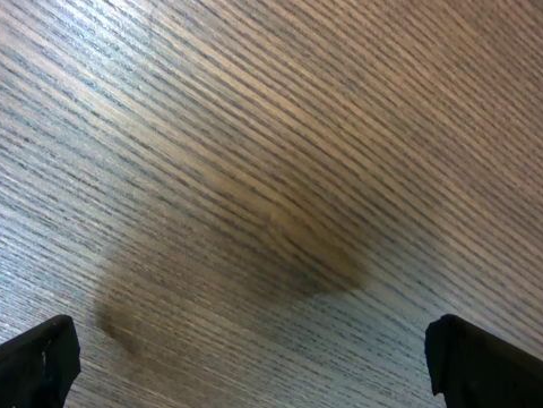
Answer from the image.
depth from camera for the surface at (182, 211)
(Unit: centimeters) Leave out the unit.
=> 10.6
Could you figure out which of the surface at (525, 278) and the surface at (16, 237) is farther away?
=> surface at (525, 278)
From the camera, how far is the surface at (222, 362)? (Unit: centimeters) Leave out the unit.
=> 11.4
